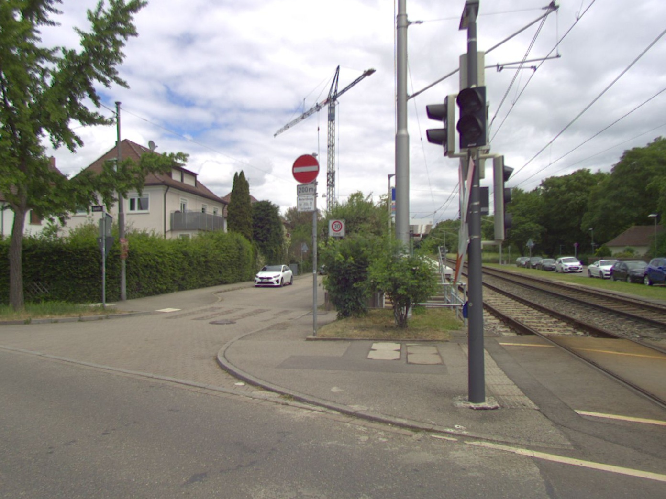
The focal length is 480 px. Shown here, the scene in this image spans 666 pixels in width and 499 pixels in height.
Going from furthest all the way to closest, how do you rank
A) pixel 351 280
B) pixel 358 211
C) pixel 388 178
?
pixel 388 178 > pixel 358 211 > pixel 351 280

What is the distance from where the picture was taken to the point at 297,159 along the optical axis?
384 inches

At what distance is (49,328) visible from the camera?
12171 millimetres

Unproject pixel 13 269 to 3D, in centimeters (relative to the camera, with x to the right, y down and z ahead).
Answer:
(-993, 60, 1380)

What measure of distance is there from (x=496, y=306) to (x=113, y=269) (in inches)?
579

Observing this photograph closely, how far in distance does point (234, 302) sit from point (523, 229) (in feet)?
238

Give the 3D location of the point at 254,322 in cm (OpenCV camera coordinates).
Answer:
(-231, 207, 1370)

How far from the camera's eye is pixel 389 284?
367 inches

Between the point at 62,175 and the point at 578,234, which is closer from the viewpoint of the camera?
the point at 62,175

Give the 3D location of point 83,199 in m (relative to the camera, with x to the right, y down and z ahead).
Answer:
(-8.57, -1.69, 15.50)

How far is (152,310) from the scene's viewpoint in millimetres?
16658

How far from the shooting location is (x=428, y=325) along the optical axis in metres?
10.5

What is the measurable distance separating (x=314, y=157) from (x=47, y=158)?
8.89 m

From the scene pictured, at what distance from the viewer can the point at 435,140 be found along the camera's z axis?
5428 mm

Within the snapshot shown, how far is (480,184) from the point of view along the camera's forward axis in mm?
4772

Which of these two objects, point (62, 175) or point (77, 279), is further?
point (77, 279)

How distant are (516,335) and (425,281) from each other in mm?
1861

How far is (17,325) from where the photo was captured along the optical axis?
42.2 feet

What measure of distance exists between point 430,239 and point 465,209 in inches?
214

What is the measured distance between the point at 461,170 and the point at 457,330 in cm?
564

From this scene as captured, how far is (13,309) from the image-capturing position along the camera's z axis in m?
13.7

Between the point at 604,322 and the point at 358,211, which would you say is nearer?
the point at 604,322

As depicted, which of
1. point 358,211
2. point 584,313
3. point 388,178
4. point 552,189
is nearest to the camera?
point 584,313
